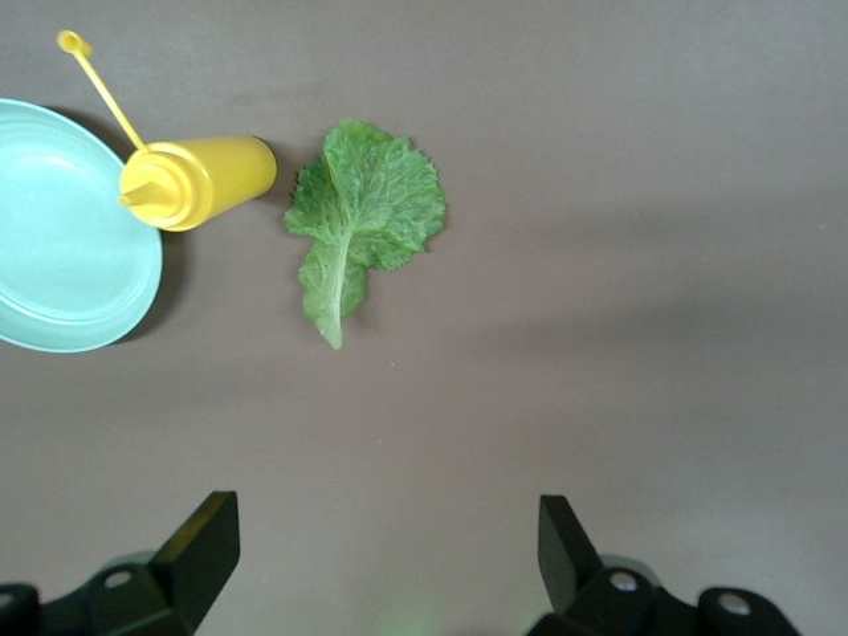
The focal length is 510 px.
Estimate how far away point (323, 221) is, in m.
0.41
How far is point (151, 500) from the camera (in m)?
0.52
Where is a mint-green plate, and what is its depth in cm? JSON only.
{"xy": [81, 261], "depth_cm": 42.6}
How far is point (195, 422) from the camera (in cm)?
48.5
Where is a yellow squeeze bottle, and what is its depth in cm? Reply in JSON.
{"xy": [178, 184], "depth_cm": 26.2}
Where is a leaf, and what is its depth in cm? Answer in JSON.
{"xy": [369, 199], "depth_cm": 39.6}
